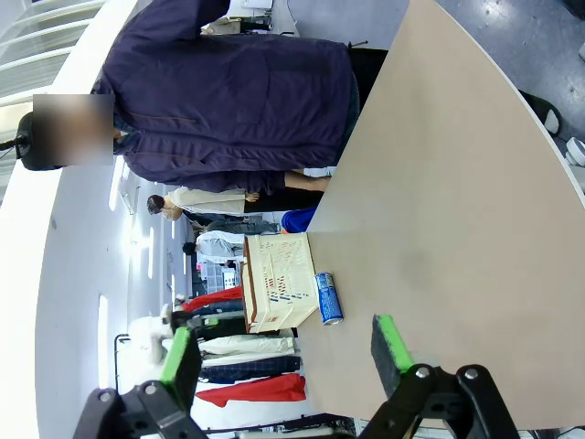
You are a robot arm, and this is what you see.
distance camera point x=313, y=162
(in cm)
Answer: about 86.6 cm
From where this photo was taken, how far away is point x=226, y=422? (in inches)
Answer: about 100.1 in
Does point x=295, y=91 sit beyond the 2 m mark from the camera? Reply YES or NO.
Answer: NO
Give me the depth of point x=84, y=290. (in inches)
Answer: about 115.7 in
